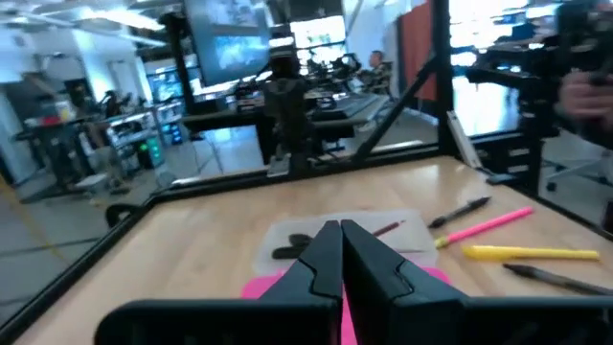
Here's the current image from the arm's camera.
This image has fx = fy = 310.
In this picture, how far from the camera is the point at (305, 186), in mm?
Looks like 726 mm.
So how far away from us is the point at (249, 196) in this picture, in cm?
It's about 72.5 cm away.
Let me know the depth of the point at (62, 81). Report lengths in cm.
Looks like 399.2 cm.
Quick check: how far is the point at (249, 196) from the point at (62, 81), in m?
The distance is about 4.654 m.
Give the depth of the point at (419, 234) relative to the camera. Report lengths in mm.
452 mm or so.
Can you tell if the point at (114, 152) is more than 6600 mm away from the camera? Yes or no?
No.
